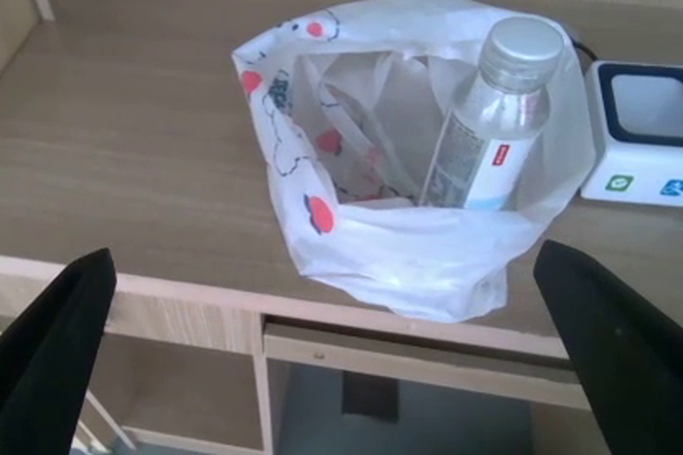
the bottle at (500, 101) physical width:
2.1 inches
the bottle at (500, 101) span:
4.5 inches
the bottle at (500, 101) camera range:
11.8 inches
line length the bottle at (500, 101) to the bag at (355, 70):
10.9 inches
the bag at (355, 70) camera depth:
21.5 inches
